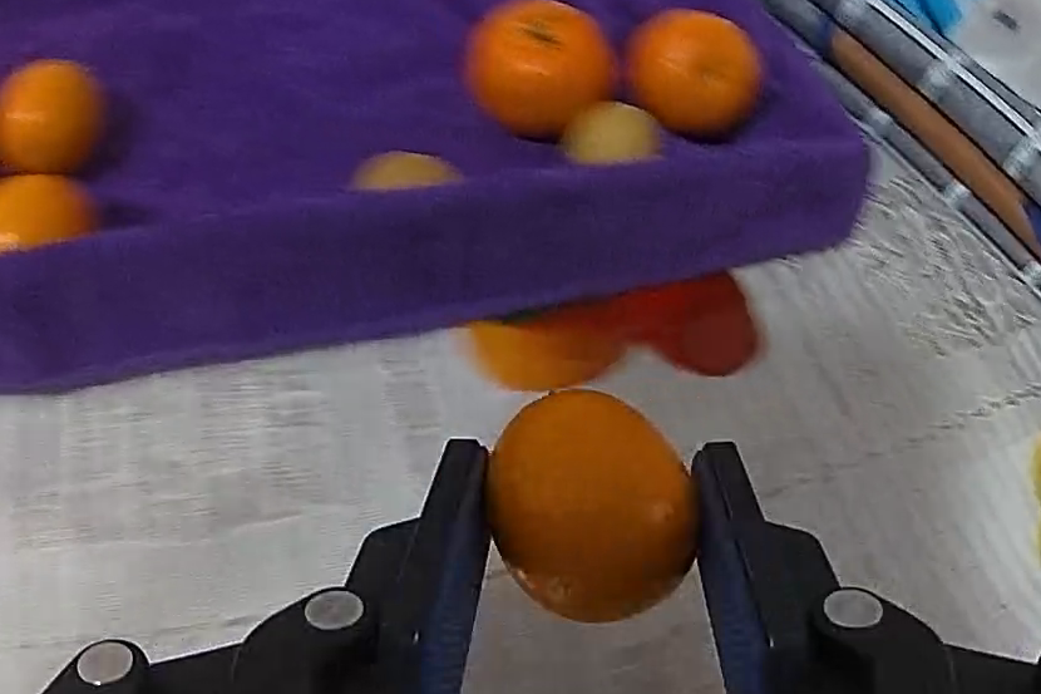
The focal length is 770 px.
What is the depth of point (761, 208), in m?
0.214
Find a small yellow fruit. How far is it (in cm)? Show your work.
Position in the image: (605, 136)
Endpoints: (566, 133), (661, 133)
Apparent span = 661 − 566 = 95 px
Actual span ≈ 2.7 cm
Depth = focal length × actual span / apparent span = 770 × 2.7 / 95 = 21.9 cm
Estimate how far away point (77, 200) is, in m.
0.156
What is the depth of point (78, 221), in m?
0.154
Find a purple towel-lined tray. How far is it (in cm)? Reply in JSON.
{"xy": [271, 28], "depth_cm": 24.9}
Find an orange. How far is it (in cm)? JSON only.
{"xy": [591, 503], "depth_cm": 10.4}
